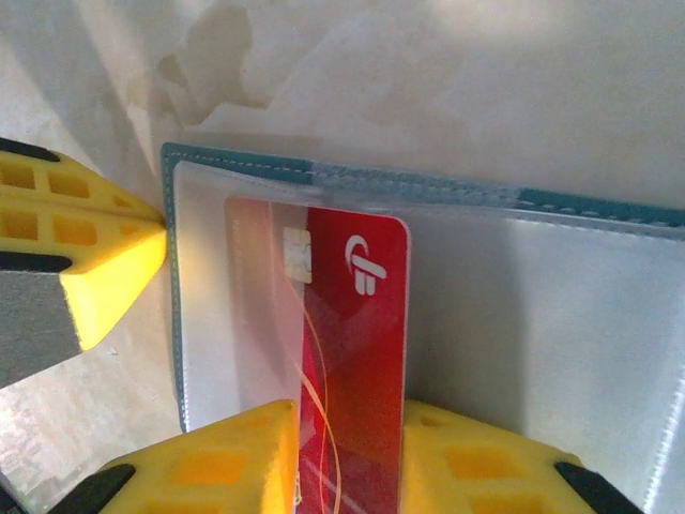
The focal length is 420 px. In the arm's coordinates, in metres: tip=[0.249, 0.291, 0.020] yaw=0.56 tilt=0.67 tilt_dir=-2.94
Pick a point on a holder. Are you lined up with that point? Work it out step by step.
Holder: at (600, 203)
Going straight down, the gripper lands at: (345, 420)
Error right in the image ~ 0.042 m
Error up in the image ~ 0.049 m
Image right, in the arm's axes = (cos(yaw), sin(yaw)) = (cos(0.56), sin(0.56)) = (0.847, 0.531)
Image up, in the arm's axes = (-sin(yaw), cos(yaw)) = (-0.531, 0.847)
Move = error right * image right + error up * image up = 0.042 * (0.847, 0.531) + 0.049 * (-0.531, 0.847) = (0.010, 0.064) m
Target = tip + move = (0.249, 0.291) + (0.010, 0.064) = (0.259, 0.355) m
Length of the move = sqrt(0.010**2 + 0.064**2) = 0.065 m
Lined up (within 0.02 m)? 0.065 >= 0.02, so no
